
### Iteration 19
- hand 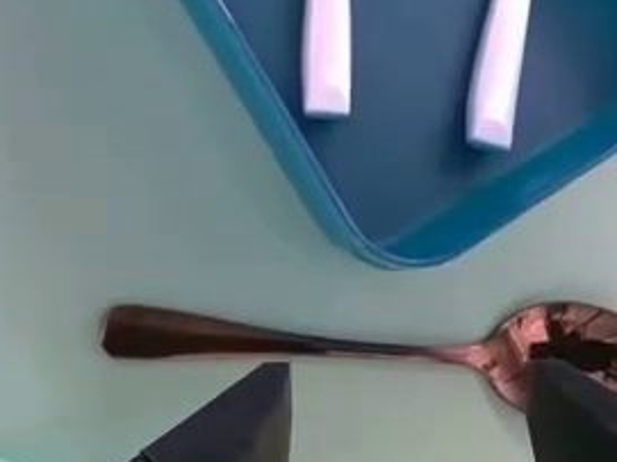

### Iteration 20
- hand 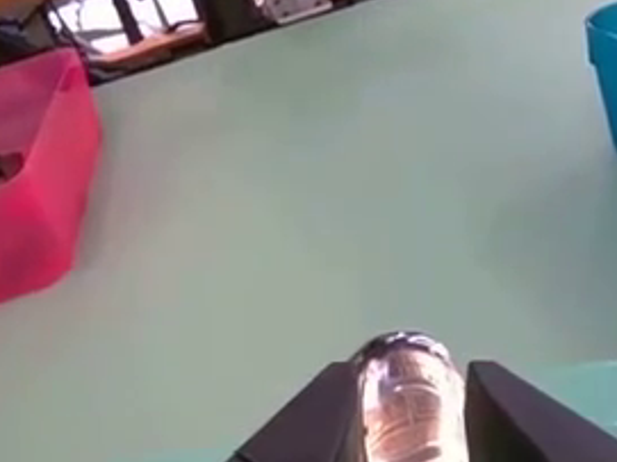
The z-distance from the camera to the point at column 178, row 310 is 36.6 cm.
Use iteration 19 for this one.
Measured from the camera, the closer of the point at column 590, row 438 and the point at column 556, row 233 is the point at column 590, row 438.
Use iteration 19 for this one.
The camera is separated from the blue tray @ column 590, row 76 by 25.1 cm.
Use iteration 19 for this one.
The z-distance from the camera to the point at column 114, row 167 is 23.0 cm.
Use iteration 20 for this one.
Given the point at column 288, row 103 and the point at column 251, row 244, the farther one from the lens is the point at column 288, row 103.
